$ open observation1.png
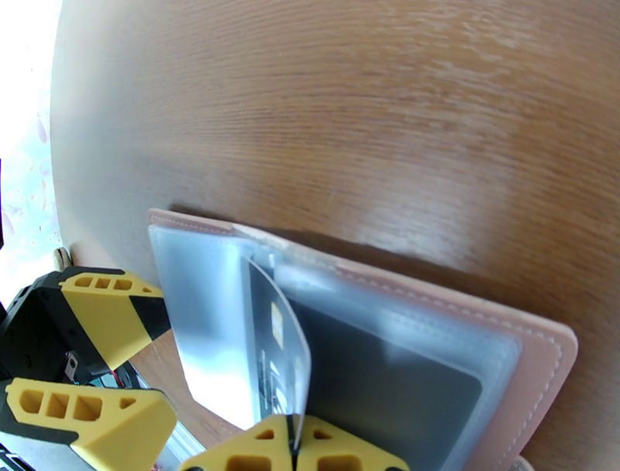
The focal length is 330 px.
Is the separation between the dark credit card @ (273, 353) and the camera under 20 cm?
Yes.
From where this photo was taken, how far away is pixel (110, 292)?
It's 13.1 cm away.
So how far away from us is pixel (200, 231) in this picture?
The camera is 11.3 cm from pixel (200, 231).
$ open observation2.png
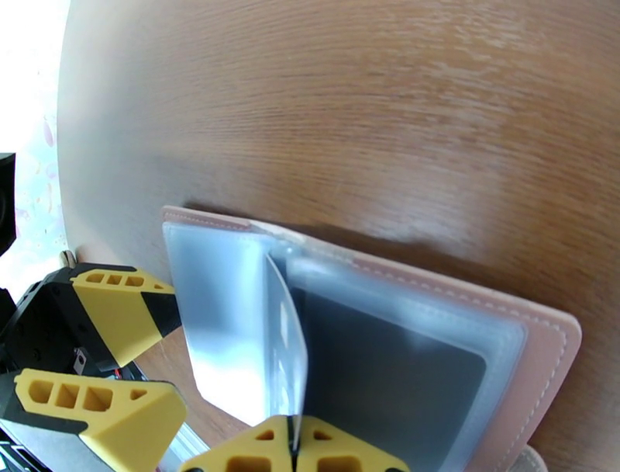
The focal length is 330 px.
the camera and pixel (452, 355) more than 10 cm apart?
No.
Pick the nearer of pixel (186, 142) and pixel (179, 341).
Closer: pixel (186, 142)
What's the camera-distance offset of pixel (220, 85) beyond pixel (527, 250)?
About 4.5 cm further away.
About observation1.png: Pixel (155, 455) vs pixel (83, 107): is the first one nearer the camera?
Yes.
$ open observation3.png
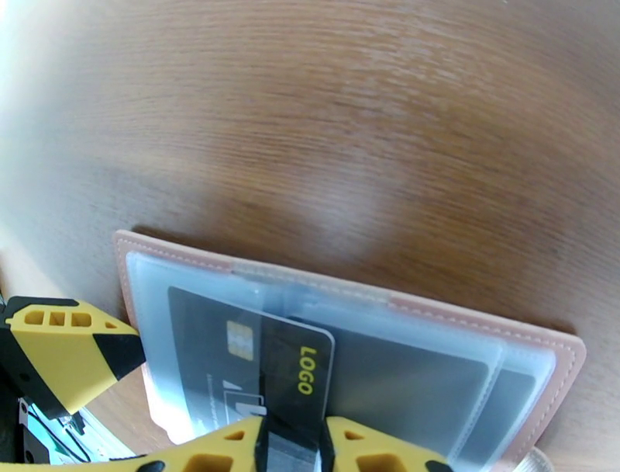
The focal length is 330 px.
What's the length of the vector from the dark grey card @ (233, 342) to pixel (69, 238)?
Around 11.3 cm, point to point.
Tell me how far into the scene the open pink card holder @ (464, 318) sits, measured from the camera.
Roughly 7.1 cm from the viewpoint.
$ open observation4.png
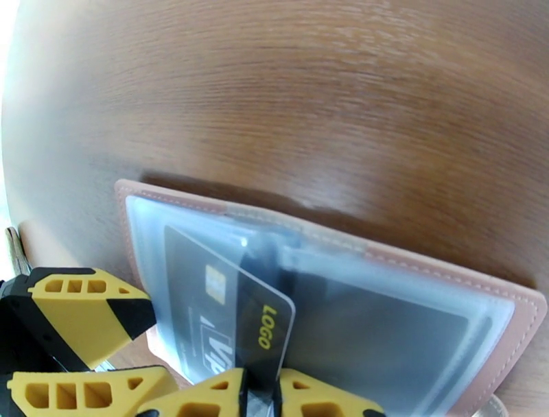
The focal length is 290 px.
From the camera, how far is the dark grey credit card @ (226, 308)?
Looks like 9.1 cm.
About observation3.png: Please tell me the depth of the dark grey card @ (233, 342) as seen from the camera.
It's roughly 9.7 cm from the lens.
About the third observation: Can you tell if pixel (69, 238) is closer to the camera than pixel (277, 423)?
No.
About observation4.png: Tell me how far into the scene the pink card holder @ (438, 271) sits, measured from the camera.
About 6.2 cm.
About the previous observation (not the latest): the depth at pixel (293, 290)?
8.6 cm.
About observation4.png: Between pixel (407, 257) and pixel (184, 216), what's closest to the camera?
I'd say pixel (407, 257).
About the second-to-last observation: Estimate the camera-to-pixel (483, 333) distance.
Its depth is about 6.9 cm.
